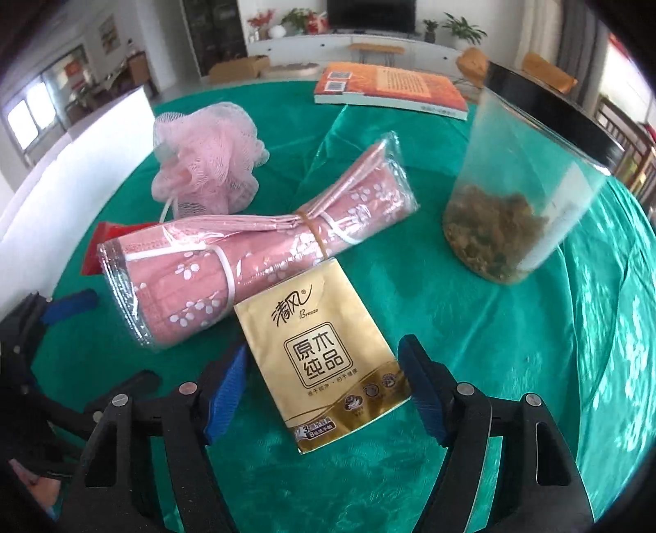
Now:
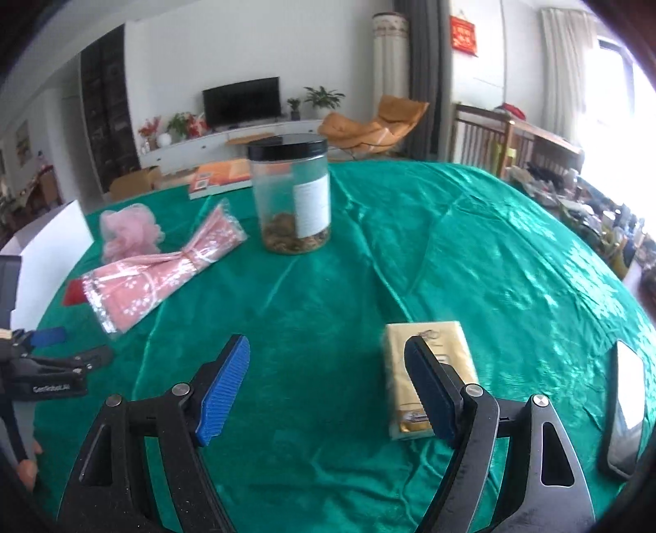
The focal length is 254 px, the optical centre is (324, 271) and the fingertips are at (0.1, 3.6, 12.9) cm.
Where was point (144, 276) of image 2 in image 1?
[216, 255]
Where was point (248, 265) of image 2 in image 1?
[419, 275]
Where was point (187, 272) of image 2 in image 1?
[307, 258]
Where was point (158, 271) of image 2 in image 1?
[246, 250]
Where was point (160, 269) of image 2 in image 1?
[253, 246]
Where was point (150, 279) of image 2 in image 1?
[228, 263]
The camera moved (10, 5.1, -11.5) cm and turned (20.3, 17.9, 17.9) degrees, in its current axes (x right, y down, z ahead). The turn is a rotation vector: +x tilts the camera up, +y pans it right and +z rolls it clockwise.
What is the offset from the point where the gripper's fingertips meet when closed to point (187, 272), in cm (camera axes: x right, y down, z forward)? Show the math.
Match in image 1: (307, 258)
Lens distortion: significant, but it mostly cancels in the depth
Corrected for the turn = (307, 258) rotated by (-20.3, -17.9, -17.9) degrees = (232, 373)
Parallax in y = 373 − 272 = 101 px
Pixels from centre = 373 − 271 = 102 px
Depth = (focal length × move down − pixels from centre × move ahead) ÷ parallax = (254 × 5.1 − 102 × (-11.5)) ÷ 101 = (1295.4 − (-1173)) ÷ 101 = 2468.4 ÷ 101 = 24.4 cm
Right of the camera ≈ -14.6 cm
Down from the camera ≈ 0.0 cm
From the fingertips = (right, down, depth) − fingertips = (-14.6, 0.0, 24.4) − (0.1, 3.6, 12.9) = (-14.7, -3.6, 11.5) cm
Between the fingers? no
